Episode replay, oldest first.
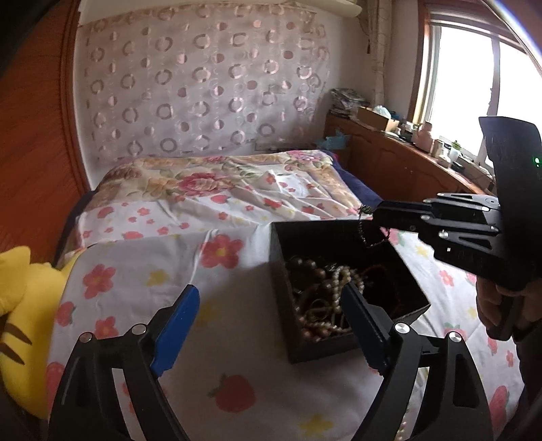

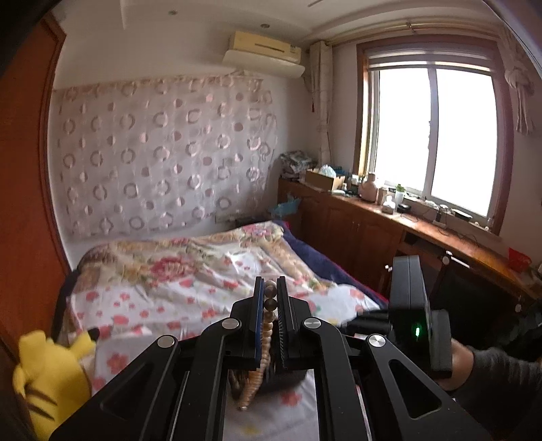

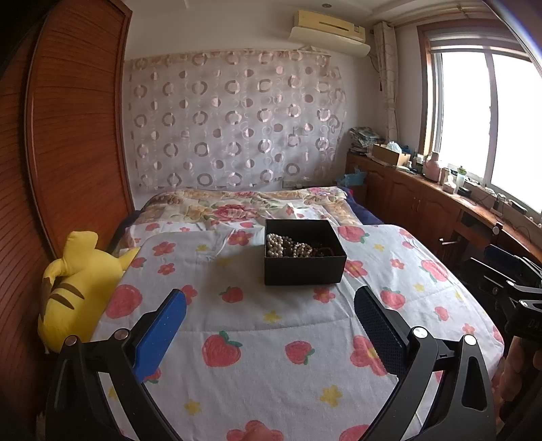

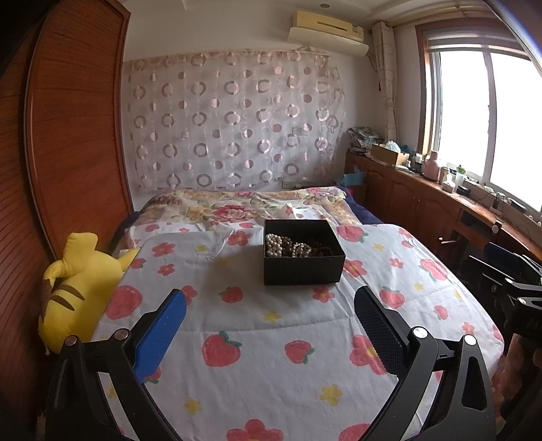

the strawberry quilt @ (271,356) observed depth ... 8.6in
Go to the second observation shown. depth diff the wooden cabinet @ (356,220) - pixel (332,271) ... 17.6in
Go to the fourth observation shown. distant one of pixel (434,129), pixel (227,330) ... pixel (434,129)
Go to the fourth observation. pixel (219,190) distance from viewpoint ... 83.7in
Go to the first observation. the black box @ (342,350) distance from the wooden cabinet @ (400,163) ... 60.5in
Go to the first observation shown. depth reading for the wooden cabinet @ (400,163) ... 49.5in
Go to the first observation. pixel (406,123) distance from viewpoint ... 54.1in
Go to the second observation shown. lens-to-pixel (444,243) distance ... 36.8in
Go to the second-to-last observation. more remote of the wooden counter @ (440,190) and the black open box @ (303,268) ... the wooden counter
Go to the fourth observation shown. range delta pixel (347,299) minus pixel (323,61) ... -51.7in
